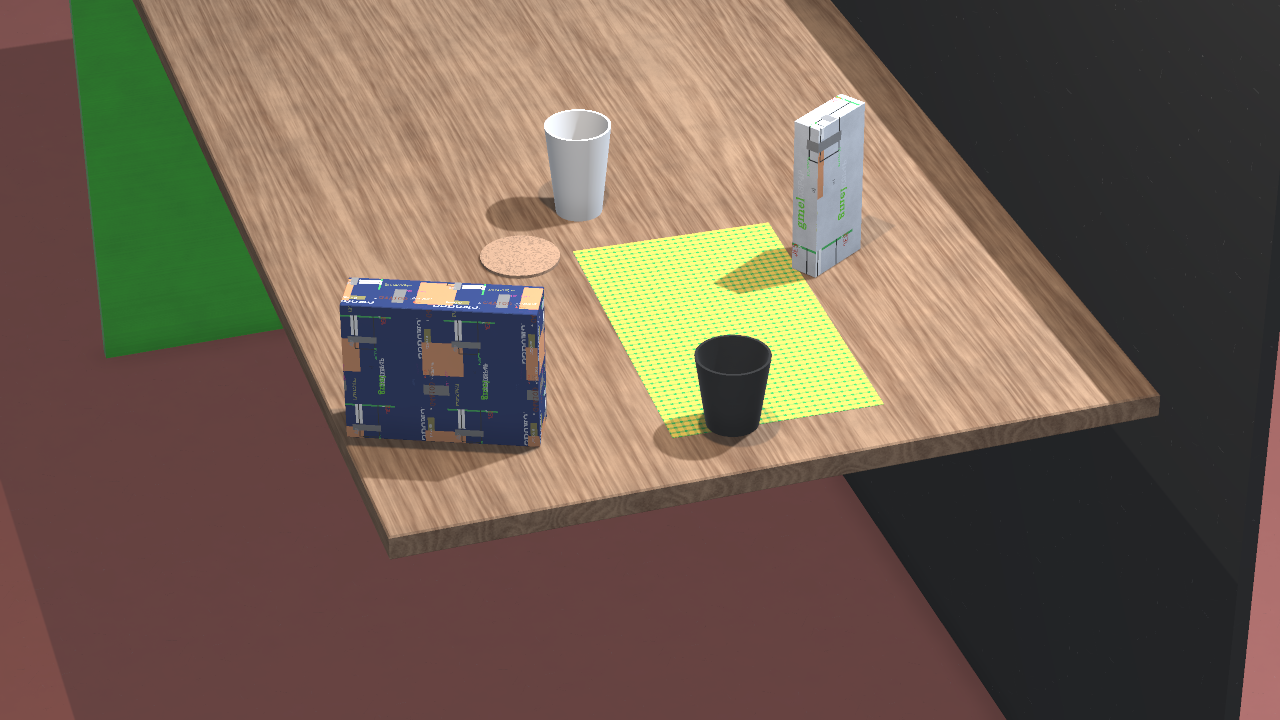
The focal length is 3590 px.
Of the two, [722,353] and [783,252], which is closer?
[722,353]

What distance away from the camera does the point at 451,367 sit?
12.466 ft

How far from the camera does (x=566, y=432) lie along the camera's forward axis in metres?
3.866

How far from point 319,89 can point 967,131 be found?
84.3 cm

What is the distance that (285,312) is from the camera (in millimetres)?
4083

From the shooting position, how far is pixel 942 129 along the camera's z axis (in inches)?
187.40

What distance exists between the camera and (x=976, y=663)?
16.360 ft

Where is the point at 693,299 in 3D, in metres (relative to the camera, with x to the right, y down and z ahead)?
(0.061, -0.069, 4.101)

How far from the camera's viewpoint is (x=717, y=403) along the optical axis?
3.831m

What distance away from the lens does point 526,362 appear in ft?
12.423

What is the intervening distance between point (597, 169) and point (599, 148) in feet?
0.096

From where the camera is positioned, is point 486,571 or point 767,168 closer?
point 767,168

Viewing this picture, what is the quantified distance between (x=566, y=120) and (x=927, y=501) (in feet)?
3.512

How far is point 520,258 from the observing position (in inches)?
164.34

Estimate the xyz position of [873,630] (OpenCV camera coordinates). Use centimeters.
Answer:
(33.1, 38.3, 508.4)

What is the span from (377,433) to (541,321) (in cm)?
22.1

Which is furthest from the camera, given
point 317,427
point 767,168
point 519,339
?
point 317,427
